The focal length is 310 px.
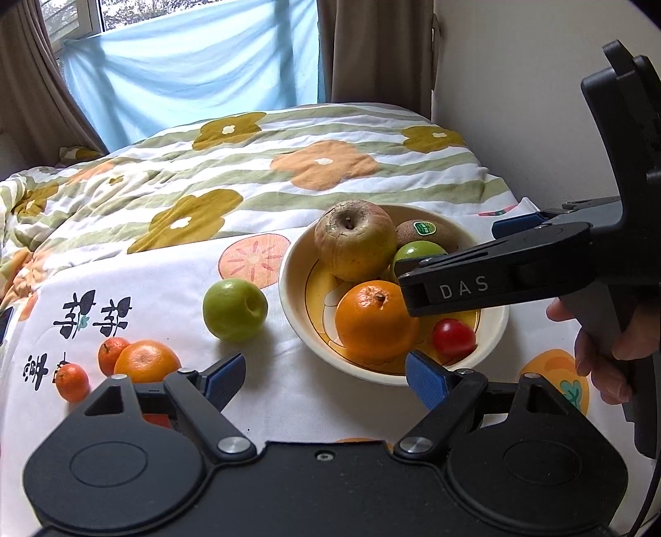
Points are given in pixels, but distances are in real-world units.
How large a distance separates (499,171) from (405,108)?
616 mm

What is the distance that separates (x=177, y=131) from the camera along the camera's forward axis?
3.391 feet

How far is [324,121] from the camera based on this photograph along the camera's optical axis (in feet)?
3.211

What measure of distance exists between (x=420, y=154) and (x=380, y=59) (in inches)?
27.51

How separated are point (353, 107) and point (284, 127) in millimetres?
304

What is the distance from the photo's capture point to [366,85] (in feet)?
3.924

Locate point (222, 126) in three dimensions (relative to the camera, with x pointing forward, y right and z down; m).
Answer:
(1.014, -0.391, -0.608)

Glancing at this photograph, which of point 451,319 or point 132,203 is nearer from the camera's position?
point 451,319

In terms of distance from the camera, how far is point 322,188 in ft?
2.393

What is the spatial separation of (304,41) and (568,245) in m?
1.570

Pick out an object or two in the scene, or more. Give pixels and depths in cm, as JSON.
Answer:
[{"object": "wall", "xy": [536, 103], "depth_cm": 63.4}, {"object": "cream bowl", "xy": [289, 289], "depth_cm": 25.2}]

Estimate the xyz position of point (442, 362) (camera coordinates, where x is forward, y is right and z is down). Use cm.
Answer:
(22.5, 9.2, 5.9)

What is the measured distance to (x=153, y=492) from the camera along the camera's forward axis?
41mm

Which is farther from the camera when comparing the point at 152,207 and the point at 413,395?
the point at 152,207

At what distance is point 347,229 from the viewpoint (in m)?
0.249

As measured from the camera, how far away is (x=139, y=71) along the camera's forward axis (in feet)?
3.318

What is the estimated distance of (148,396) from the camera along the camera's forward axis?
85mm

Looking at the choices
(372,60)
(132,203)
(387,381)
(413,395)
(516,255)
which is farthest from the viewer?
(372,60)
